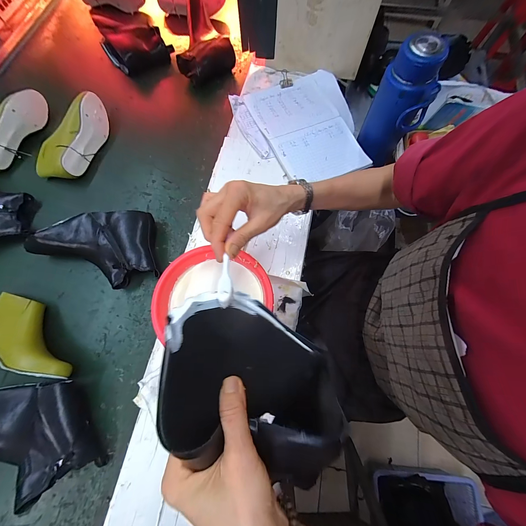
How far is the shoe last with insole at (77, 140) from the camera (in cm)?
56.8
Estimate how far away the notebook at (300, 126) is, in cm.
56.6
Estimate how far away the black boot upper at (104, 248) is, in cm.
47.0
